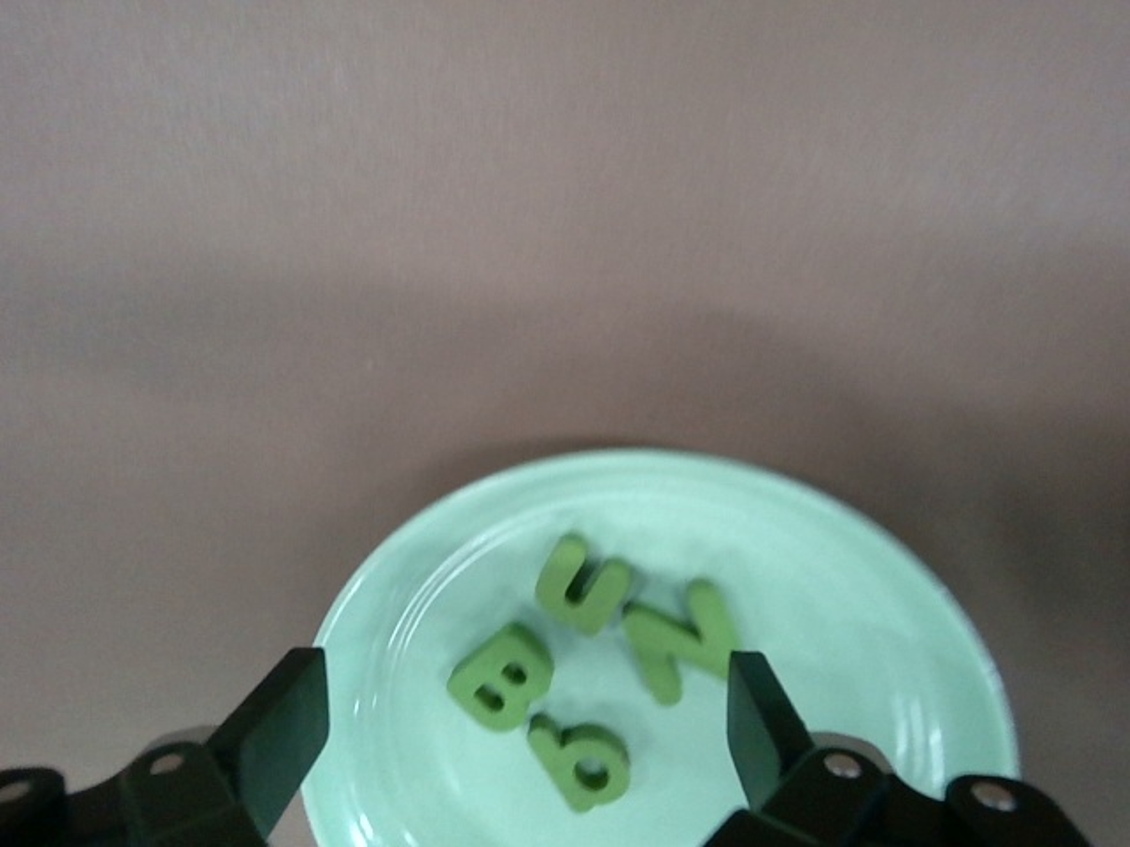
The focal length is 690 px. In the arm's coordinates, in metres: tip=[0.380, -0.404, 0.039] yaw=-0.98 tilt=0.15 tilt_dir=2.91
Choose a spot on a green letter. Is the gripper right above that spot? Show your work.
Green letter: pixel (497, 683)
Spot straight below the gripper: (550, 613)
Gap right in the picture ≈ -0.016 m
Gap up in the picture ≈ -0.020 m
Picture right, in the arm's axes = (cos(yaw), sin(yaw)) = (cos(-0.98), sin(-0.98)) = (0.557, -0.830)
Picture up, in the arm's axes = (-sin(yaw), cos(yaw)) = (0.830, 0.557)
Move = gap right × picture right + gap up × picture up = -0.016 × (0.557, -0.830) + (-0.020) × (0.830, 0.557) = (-0.026, 0.002) m
Target = tip + move = (0.380, -0.404) + (-0.026, 0.002) = (0.354, -0.402) m
Length of the move = √((-0.026)² + 0.002²) = 0.026 m
Lined up (within 0.02 m)? 0.026 ≥ 0.02, so no
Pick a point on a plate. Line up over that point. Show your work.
Plate: pixel (876, 657)
Spot straight below the gripper: (550, 613)
Gap right in the picture ≈ 0.093 m
Gap up in the picture ≈ -0.008 m
Picture right, in the arm's axes = (cos(yaw), sin(yaw)) = (cos(-0.98), sin(-0.98)) = (0.557, -0.830)
Picture up, in the arm's axes = (-sin(yaw), cos(yaw)) = (0.830, 0.557)
Move = gap right × picture right + gap up × picture up = 0.093 × (0.557, -0.830) + (-0.008) × (0.830, 0.557) = (0.045, -0.082) m
Target = tip + move = (0.380, -0.404) + (0.045, -0.082) = (0.425, -0.486) m
Length of the move = √(0.045² + (-0.082)²) = 0.094 m
Lined up before the move (within 0.02 m)? 0.094 ≥ 0.02, so no
